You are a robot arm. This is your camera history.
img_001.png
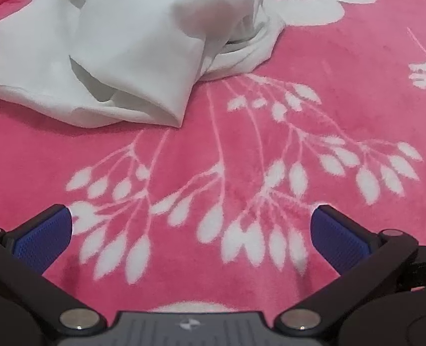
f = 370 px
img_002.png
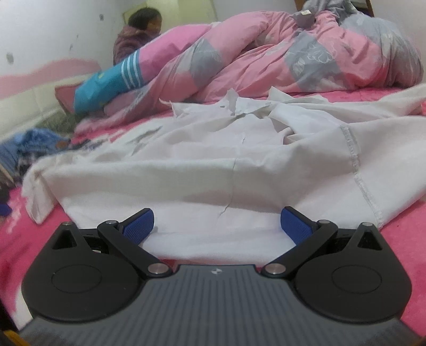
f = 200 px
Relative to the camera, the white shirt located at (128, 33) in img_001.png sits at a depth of 221 mm.
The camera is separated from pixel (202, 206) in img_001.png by 190 mm.
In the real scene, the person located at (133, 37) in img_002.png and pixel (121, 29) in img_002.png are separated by 1295 mm, point to point.
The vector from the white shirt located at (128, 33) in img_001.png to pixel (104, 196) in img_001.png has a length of 104 mm.
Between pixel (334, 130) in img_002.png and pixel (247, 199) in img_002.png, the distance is 90 mm.
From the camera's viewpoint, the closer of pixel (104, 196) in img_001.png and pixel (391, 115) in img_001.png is pixel (104, 196) in img_001.png.
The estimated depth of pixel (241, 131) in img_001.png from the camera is 226 mm.
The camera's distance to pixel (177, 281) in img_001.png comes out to 163 mm.
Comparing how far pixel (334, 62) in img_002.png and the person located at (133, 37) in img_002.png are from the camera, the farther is the person located at (133, 37) in img_002.png.
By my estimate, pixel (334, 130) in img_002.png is 138 mm from the camera.
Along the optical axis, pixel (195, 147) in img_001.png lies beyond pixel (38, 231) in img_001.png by 113 mm.
